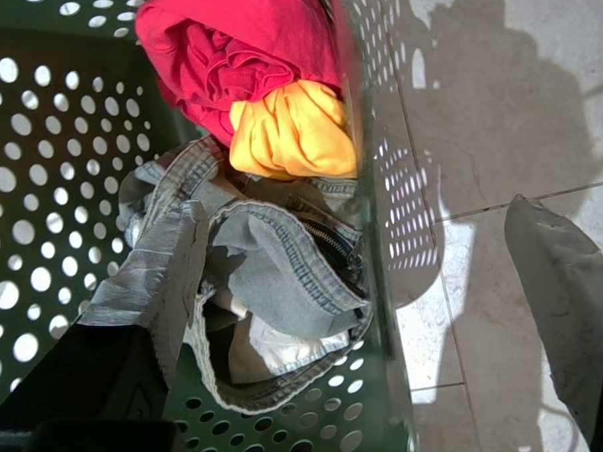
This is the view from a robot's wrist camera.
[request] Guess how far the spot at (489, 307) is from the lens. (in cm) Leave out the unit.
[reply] 48.3
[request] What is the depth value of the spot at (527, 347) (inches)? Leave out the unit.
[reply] 19.0
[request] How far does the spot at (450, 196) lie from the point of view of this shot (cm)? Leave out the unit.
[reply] 46.6
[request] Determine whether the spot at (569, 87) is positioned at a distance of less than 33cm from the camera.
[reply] No
